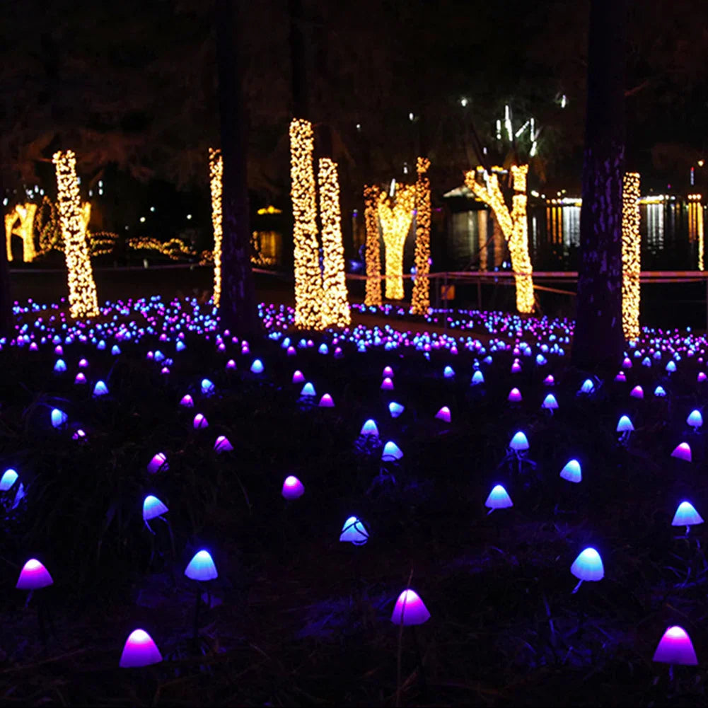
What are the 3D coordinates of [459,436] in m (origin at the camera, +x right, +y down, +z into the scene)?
(0.62, 0.48, 5.41)

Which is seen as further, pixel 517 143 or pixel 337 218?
pixel 517 143

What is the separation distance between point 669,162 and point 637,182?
0.83m

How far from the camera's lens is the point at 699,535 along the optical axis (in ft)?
13.7

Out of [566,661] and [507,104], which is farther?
[507,104]

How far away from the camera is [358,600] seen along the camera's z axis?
3531mm

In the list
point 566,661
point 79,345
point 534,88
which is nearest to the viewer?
point 566,661

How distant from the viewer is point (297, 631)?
3.50 m

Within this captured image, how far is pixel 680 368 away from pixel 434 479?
4822mm

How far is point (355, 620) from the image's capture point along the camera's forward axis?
3.51 meters

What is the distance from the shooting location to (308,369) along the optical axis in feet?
26.9

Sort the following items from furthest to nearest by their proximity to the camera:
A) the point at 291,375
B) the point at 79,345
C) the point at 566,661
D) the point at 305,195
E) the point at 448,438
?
the point at 305,195 > the point at 79,345 > the point at 291,375 > the point at 448,438 > the point at 566,661

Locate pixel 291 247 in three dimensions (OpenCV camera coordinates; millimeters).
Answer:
(-3033, -5170, 44844)

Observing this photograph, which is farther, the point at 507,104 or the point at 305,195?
the point at 507,104

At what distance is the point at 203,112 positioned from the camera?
1812cm

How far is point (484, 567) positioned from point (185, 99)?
53.4ft

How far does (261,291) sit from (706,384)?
2171 centimetres

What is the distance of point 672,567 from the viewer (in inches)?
150

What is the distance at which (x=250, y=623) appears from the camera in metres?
3.57

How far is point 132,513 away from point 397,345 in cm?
681

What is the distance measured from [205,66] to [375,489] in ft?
44.3

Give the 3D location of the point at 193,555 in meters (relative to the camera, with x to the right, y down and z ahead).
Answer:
(-0.71, 0.89, 4.06)

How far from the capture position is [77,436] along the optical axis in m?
4.97
